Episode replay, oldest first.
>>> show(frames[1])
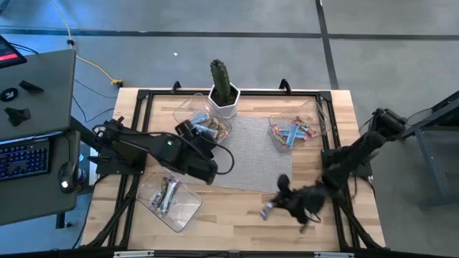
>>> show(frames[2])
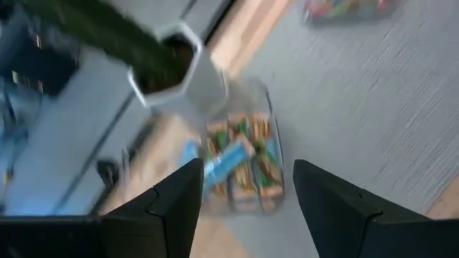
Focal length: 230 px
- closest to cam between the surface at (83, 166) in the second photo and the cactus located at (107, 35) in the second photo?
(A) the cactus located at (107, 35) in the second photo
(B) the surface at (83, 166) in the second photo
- (A) the cactus located at (107, 35) in the second photo
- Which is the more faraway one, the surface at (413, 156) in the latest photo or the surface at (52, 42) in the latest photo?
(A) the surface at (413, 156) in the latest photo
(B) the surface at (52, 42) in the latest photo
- (B) the surface at (52, 42) in the latest photo
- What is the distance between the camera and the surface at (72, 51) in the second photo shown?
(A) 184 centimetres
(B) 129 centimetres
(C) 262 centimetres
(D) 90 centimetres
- (C) 262 centimetres
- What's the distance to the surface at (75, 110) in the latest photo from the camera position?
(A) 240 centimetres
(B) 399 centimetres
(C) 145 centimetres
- (A) 240 centimetres
